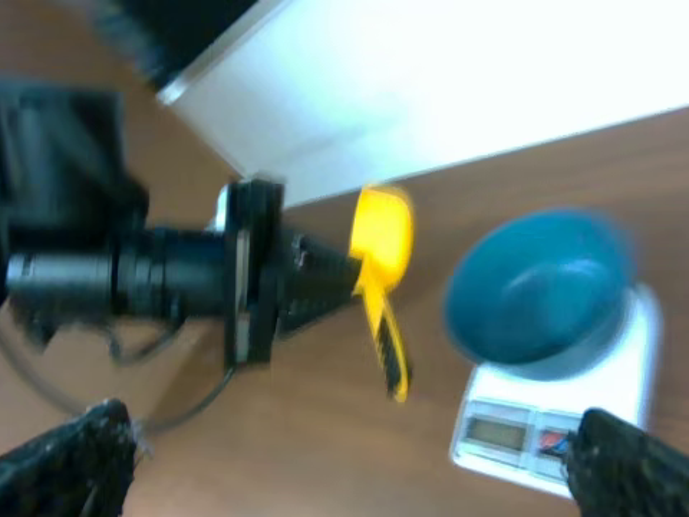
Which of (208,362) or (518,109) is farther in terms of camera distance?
(208,362)

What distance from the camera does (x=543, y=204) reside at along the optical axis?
60.1cm

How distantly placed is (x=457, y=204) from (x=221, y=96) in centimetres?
55.6

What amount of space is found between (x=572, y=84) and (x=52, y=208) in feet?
2.01

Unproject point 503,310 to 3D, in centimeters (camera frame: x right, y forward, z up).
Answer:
(16.4, 47.5, -5.4)

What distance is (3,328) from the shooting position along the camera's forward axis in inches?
32.49

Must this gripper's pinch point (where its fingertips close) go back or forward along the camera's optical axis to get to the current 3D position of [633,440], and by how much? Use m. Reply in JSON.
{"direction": "back", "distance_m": 0.019}

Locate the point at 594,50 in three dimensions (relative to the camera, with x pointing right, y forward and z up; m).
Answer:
(0.305, 0.554, 0.253)

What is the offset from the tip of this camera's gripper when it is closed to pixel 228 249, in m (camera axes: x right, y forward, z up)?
(-0.061, 0.145, 0.039)

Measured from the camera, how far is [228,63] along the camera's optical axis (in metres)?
0.88

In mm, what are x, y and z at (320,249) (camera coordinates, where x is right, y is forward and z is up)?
(-15, 295, 6)

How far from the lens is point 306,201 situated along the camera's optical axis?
115.0cm

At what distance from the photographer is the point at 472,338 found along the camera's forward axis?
44.3cm

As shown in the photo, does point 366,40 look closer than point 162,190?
Yes

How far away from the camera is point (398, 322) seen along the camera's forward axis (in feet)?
2.12

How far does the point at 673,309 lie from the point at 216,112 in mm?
922

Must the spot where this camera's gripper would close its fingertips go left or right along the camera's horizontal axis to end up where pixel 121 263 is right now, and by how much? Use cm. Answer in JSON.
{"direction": "left", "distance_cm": 11.7}

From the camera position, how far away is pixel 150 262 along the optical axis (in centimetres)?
24.5

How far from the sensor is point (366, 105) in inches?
31.53

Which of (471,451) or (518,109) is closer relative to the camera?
(471,451)

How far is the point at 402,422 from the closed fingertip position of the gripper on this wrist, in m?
0.47

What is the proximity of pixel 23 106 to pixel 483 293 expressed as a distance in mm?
407

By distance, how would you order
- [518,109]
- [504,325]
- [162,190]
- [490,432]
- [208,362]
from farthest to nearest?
[162,190] → [208,362] → [518,109] → [504,325] → [490,432]

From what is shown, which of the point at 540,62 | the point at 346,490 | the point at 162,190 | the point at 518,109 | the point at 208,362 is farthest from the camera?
the point at 162,190

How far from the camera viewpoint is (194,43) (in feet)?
3.14

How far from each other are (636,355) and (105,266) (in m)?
0.40

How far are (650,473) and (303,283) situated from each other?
0.21 meters
